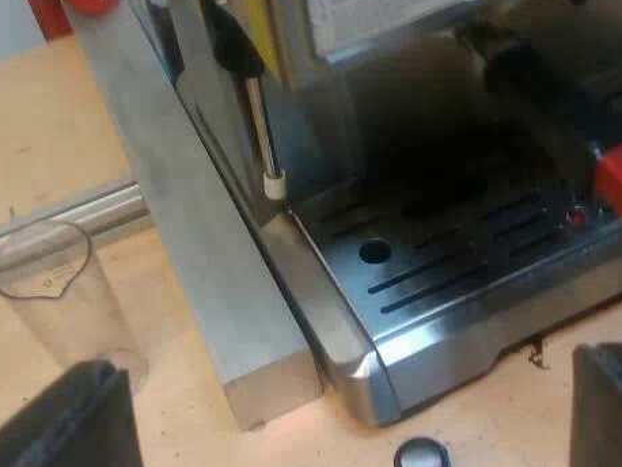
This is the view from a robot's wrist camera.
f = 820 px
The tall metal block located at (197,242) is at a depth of 0.502 m.
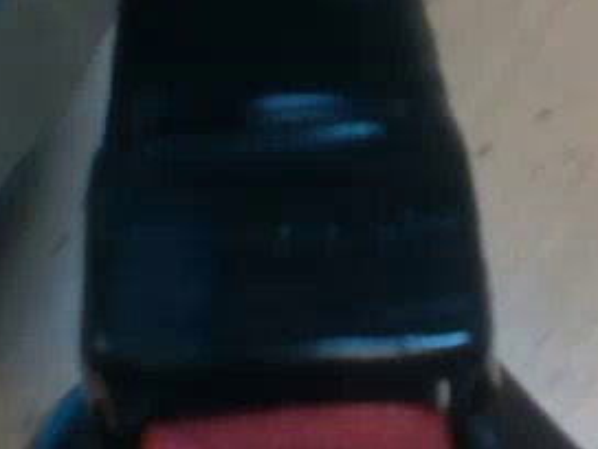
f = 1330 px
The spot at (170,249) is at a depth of 0.087 m.
